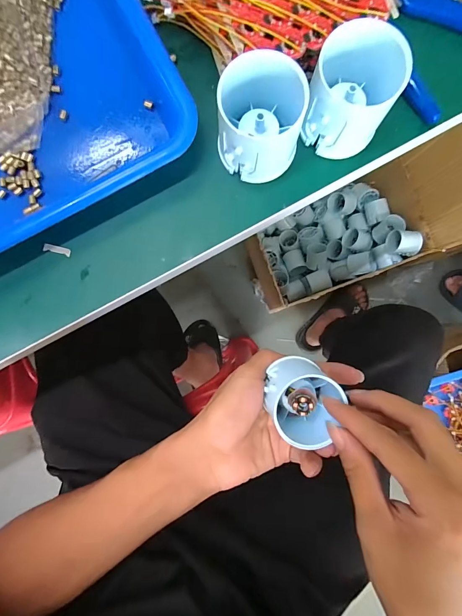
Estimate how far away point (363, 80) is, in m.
0.172
